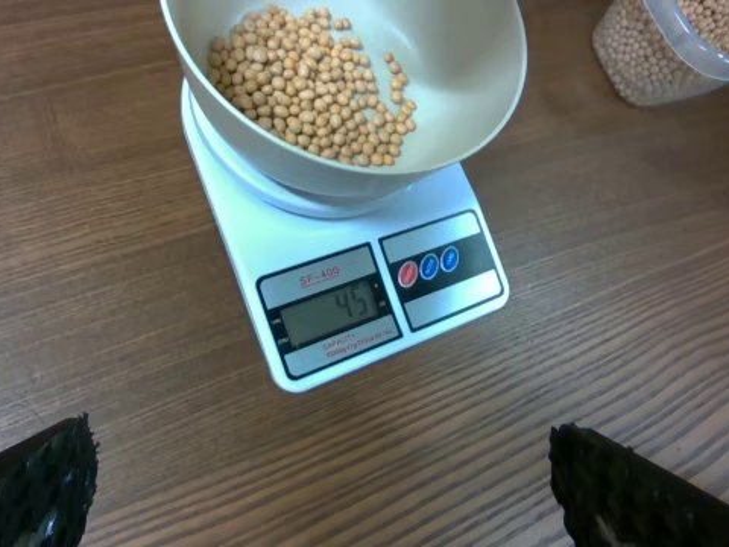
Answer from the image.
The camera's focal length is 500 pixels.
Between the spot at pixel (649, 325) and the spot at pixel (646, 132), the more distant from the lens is the spot at pixel (646, 132).
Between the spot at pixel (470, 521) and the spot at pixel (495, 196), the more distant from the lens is the spot at pixel (495, 196).
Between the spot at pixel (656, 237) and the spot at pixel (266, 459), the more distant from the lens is the spot at pixel (656, 237).
